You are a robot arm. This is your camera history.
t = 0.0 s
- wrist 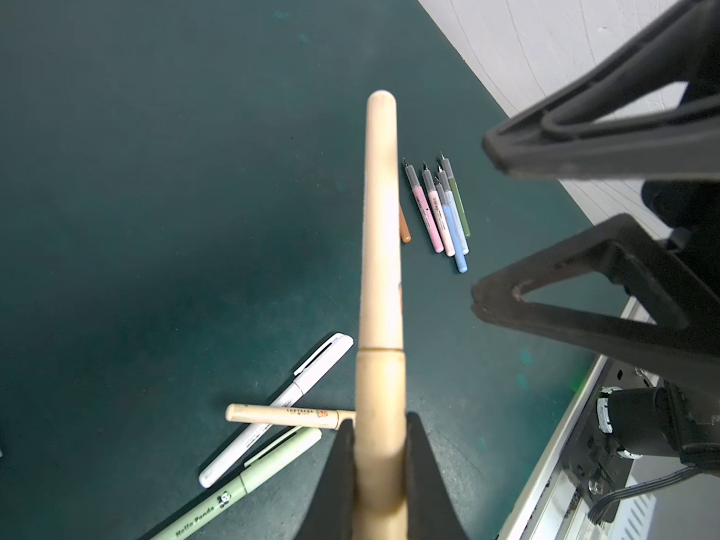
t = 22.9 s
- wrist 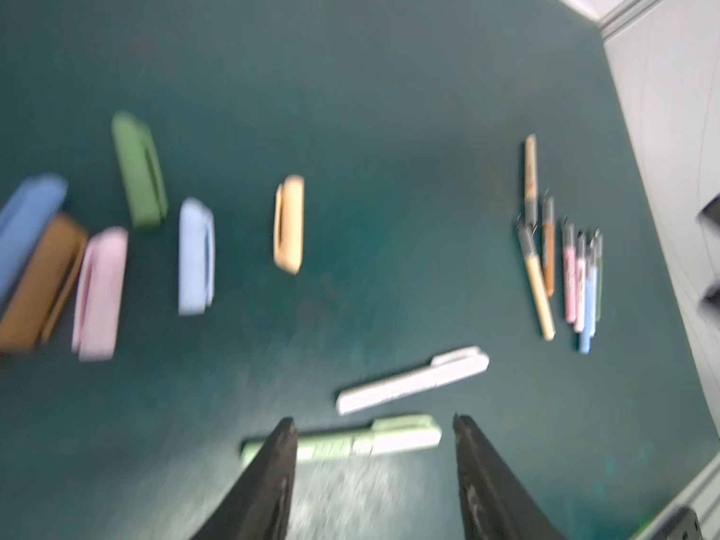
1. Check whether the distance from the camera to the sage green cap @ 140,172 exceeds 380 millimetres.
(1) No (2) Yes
(1) No
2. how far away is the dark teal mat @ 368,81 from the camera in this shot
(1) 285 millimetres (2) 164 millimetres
(1) 285 millimetres
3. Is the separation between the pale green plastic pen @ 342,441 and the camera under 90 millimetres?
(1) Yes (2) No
(2) No
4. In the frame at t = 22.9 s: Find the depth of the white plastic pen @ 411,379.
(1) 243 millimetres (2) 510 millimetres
(1) 243 millimetres
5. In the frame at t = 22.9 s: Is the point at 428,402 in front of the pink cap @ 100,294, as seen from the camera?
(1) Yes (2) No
(2) No
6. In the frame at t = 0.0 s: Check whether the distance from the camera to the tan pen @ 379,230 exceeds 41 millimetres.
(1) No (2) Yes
(2) Yes
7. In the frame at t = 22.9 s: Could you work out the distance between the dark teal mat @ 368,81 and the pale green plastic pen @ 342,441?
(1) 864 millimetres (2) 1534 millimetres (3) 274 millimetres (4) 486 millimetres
(3) 274 millimetres
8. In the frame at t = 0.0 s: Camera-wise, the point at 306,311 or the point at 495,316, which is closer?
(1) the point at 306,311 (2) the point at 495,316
(2) the point at 495,316
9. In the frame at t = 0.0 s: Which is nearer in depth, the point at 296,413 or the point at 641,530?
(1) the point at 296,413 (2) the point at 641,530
(1) the point at 296,413
